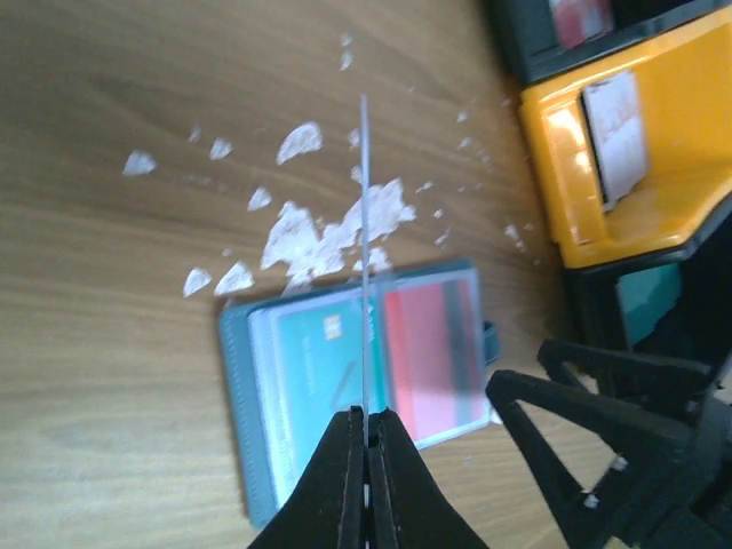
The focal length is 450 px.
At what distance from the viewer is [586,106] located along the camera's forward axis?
312 millimetres

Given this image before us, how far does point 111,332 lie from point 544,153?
0.258 metres

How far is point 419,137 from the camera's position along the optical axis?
0.258 m

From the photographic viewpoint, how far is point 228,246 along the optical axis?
200 mm

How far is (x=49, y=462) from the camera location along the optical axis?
165 millimetres

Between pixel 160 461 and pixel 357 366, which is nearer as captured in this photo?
pixel 160 461

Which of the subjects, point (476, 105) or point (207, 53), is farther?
point (476, 105)

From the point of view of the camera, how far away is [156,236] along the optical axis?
0.183 m

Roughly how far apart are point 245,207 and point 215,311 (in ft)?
0.159

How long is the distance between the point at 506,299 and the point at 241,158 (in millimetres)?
195

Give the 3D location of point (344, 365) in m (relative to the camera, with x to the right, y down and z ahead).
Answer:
(-0.010, 0.042, 0.220)

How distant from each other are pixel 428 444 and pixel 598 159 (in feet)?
0.772

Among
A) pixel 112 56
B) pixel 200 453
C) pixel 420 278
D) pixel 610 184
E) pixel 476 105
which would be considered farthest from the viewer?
pixel 610 184

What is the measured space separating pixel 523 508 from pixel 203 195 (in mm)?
304

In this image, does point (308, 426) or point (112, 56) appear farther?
point (308, 426)

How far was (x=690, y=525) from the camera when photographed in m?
0.156

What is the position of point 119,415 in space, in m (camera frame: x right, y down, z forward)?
(-0.098, 0.055, 0.178)

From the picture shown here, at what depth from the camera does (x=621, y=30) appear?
9.99 inches

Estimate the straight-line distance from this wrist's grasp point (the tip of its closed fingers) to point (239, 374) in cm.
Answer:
11.5

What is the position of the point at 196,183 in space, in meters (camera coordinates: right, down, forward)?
(-0.072, -0.041, 0.191)

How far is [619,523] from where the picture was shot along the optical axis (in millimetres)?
167

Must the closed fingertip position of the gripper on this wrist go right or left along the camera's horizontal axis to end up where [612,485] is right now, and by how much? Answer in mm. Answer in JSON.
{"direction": "right", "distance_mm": 95}

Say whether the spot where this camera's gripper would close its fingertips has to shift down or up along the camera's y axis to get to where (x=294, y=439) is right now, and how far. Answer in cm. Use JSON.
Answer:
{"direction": "down", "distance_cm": 4.0}

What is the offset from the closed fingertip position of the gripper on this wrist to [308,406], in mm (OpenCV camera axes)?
(-27, 25, 115)

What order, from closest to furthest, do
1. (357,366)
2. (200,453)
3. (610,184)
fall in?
(200,453) → (357,366) → (610,184)

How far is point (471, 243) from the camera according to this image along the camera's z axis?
28.4cm

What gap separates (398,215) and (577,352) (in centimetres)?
12.7
